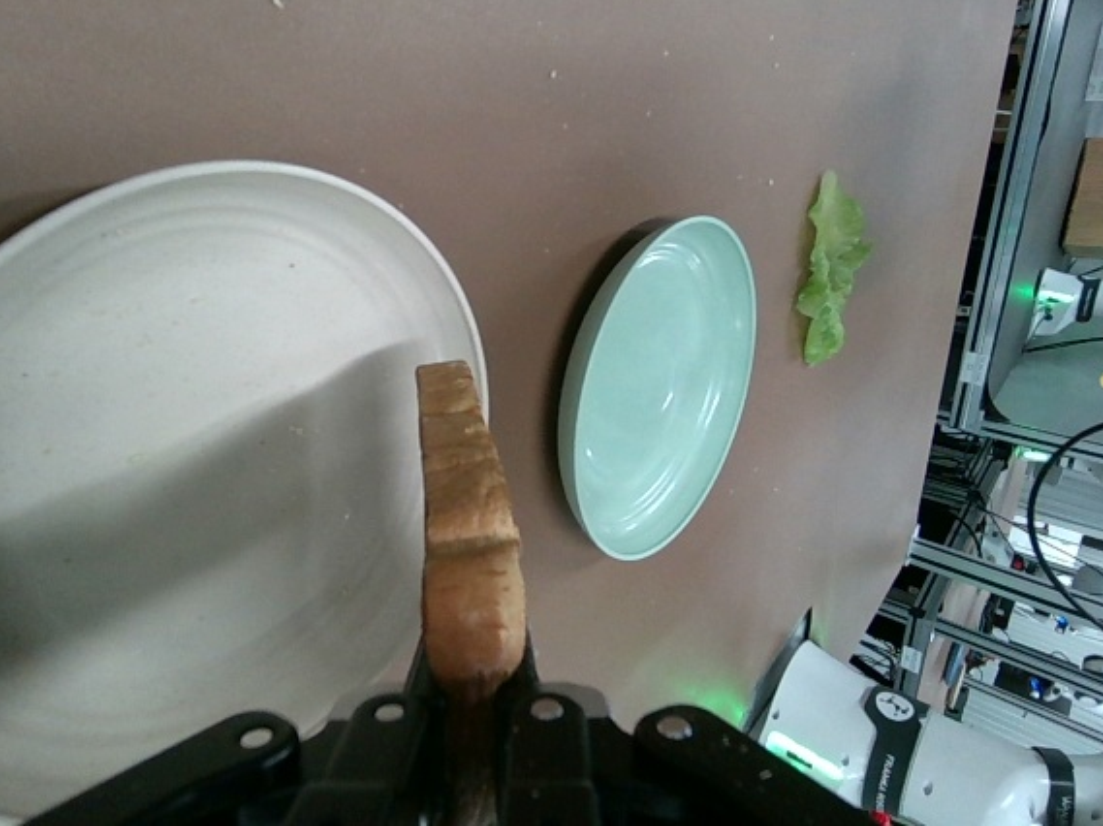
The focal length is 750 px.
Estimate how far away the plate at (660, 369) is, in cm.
42.4
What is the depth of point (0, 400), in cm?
18.1
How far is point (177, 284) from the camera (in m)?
0.21
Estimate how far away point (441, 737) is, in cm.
12.5
